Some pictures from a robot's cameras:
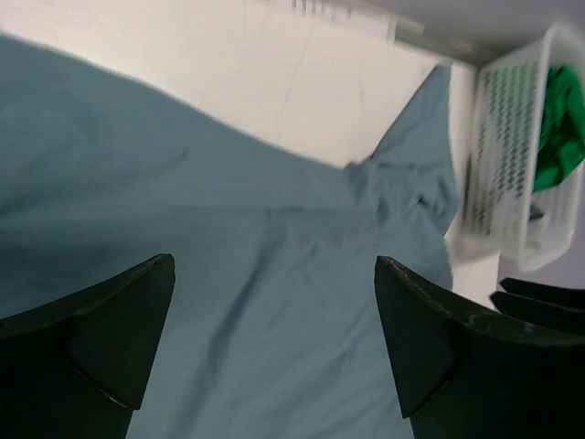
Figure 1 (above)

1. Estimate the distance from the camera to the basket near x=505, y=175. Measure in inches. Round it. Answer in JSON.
{"value_in": 21}
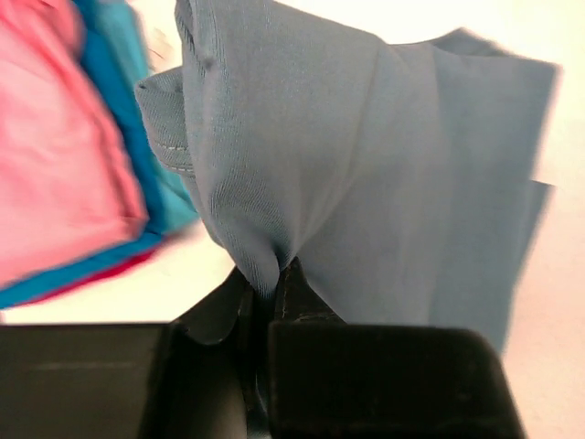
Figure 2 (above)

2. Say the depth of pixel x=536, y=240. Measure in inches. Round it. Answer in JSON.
{"value_in": 10}
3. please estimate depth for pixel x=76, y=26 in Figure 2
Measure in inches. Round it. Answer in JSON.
{"value_in": 10}
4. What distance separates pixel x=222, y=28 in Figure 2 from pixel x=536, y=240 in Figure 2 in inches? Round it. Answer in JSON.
{"value_in": 10}
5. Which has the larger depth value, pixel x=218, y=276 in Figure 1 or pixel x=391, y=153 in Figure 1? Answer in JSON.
{"value": "pixel x=391, y=153 in Figure 1"}
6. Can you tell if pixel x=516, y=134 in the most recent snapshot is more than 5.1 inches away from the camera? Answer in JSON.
{"value": true}
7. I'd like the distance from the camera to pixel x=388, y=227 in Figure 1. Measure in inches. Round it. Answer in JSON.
{"value_in": 18}
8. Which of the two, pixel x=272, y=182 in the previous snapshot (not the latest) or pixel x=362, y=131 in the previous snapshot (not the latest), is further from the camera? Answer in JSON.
{"value": "pixel x=362, y=131 in the previous snapshot (not the latest)"}
